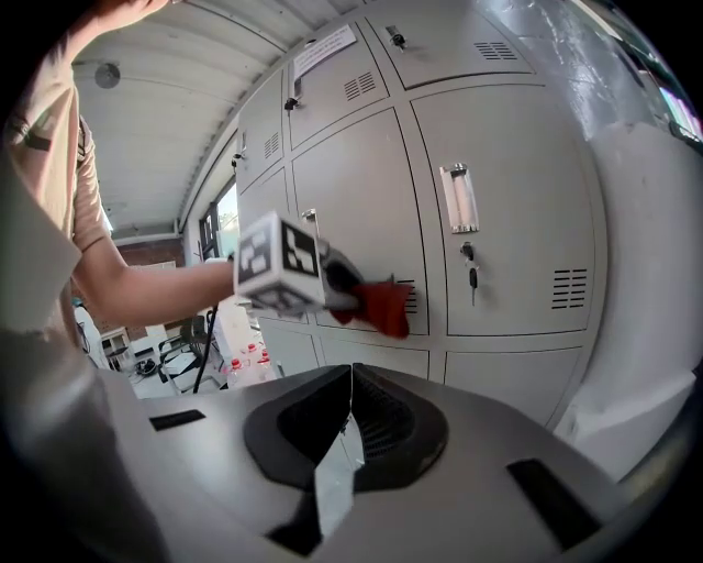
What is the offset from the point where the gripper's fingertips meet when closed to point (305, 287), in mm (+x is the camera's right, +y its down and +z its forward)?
(-34, -47, 36)

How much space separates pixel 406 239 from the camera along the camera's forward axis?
0.257 meters

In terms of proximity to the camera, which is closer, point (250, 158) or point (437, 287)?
point (437, 287)

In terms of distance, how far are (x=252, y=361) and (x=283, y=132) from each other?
56.35 inches

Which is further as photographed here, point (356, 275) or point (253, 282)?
point (356, 275)

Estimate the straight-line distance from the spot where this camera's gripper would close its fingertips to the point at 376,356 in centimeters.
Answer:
25.4

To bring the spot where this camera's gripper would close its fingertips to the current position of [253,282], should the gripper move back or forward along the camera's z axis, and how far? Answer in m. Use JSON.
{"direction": "forward", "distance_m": 0.020}

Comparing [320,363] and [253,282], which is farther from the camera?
[320,363]

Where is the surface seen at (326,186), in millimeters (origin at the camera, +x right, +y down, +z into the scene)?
(-52, -193, 310)

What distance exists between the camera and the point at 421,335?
27.5cm

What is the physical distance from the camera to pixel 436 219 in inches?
8.97

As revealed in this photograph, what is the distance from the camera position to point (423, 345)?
27.6 cm

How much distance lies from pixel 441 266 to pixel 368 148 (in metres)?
0.241

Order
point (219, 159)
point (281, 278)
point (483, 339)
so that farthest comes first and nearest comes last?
1. point (219, 159)
2. point (483, 339)
3. point (281, 278)

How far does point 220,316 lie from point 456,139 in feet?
5.807

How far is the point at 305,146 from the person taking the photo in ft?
1.034

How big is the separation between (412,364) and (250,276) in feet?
1.014

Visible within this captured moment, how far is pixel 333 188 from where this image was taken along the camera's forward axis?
11.97 inches

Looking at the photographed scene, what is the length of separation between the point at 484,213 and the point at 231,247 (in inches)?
111.78

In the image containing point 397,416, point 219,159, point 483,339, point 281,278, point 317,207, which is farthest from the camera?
point 219,159

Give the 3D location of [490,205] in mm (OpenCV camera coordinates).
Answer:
(197, -108, 184)

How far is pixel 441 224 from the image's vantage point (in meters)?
0.227

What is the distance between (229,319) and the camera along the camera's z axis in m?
1.283

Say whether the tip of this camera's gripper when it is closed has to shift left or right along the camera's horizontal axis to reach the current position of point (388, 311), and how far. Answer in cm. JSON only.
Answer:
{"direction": "right", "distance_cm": 5.7}

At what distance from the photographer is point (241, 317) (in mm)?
1380

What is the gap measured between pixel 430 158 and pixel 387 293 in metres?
0.220

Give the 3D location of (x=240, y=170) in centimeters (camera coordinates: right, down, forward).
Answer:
(-40.7, -39.9, 46.9)
